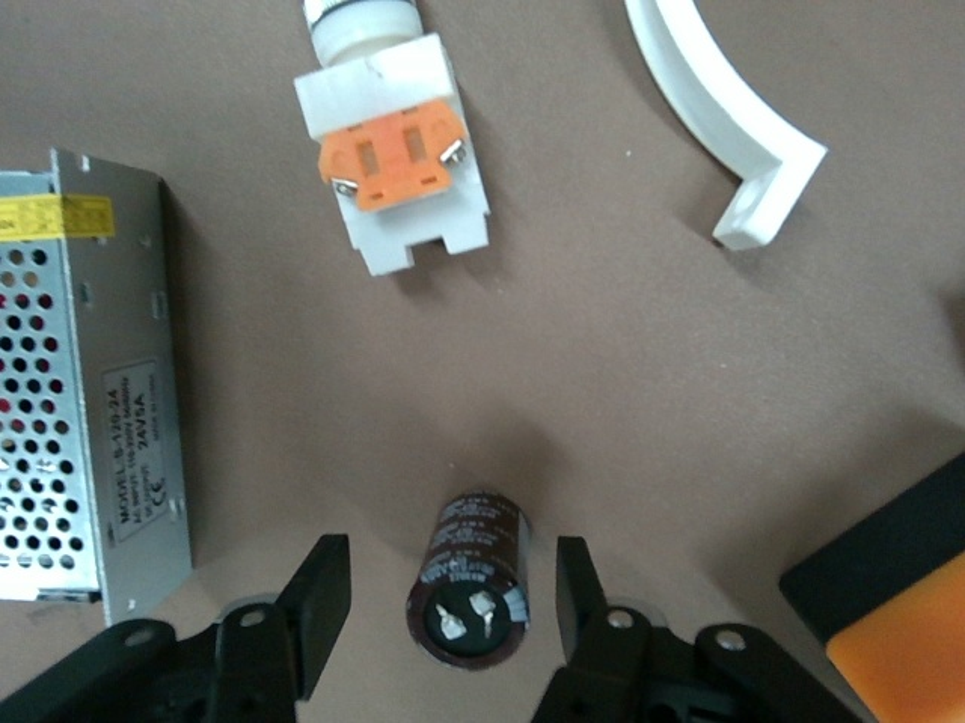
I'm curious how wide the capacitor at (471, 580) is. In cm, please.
2.6 centimetres
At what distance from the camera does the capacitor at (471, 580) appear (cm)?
13.0 centimetres
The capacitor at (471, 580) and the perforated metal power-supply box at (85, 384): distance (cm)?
10.5 centimetres
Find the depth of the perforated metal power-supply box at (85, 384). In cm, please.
14.2 centimetres
